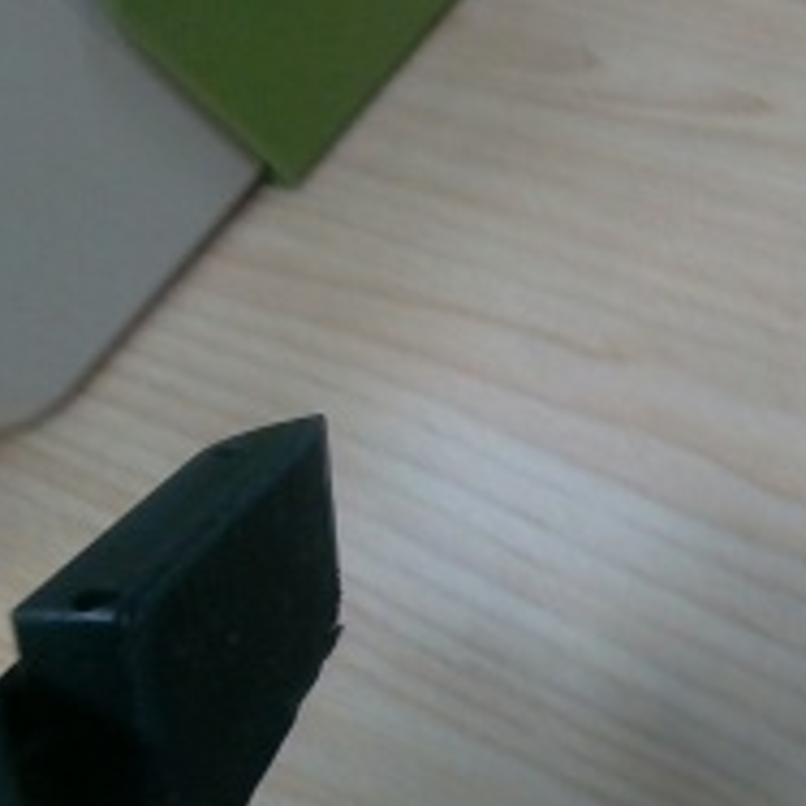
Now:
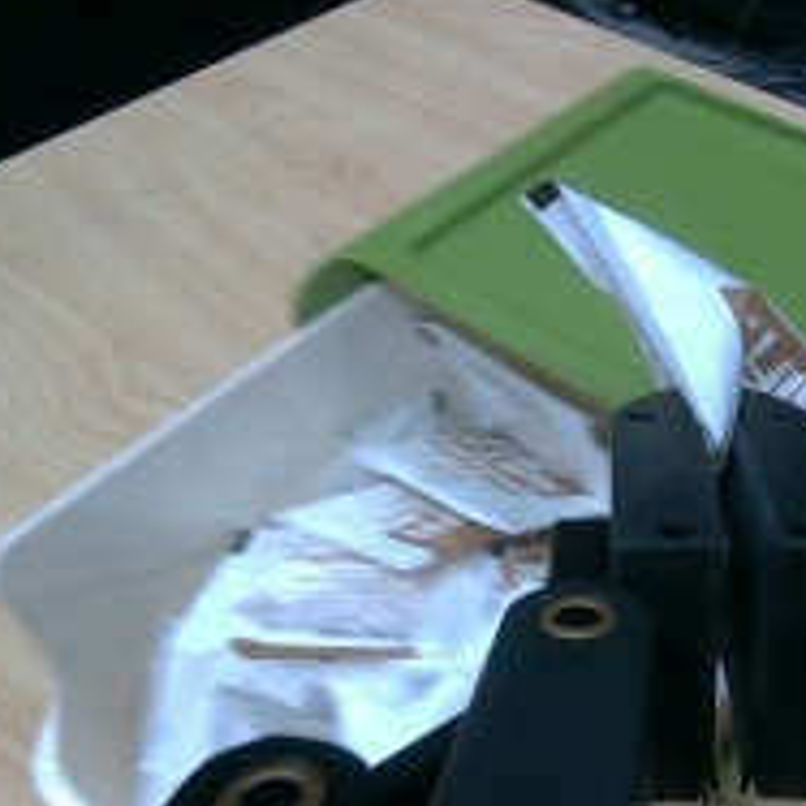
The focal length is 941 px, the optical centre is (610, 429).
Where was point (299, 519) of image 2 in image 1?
out of view
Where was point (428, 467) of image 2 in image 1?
out of view
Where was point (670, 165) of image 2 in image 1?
out of view
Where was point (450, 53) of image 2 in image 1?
out of view
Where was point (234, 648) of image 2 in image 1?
out of view
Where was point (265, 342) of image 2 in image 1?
out of view
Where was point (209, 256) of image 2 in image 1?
out of view
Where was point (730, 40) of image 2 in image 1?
out of view
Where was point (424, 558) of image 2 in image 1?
out of view
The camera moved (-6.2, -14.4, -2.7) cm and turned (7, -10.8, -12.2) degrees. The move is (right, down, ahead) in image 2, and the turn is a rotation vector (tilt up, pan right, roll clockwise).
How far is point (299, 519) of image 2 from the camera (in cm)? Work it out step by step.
Match in image 1: out of view, so can't triangulate
Depth ≈ 23.5 cm
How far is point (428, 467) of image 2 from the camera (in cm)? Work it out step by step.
Match in image 1: out of view, so can't triangulate
Depth ≈ 24.8 cm
